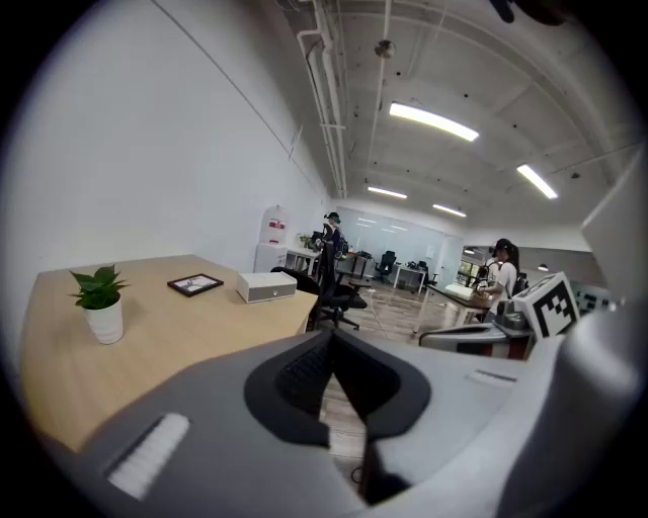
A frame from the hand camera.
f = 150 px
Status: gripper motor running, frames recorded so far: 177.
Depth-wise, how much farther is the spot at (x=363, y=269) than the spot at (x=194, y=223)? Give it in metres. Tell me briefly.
4.07 meters farther.
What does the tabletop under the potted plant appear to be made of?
Light-colored wood or wood laminate
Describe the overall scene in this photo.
This is a wide-angle view of a large indoor workspace with white walls, a high ceiling and long bright lights. A table on the left holds a potted plant, a dark frame and a small pale box, while the gripper fills the bottom of the view. In the background there are people, desks, office chairs and other equipment.
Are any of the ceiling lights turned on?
Yes, several ceiling lights are on.
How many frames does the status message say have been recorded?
The status message says 177 frames have been recorded.
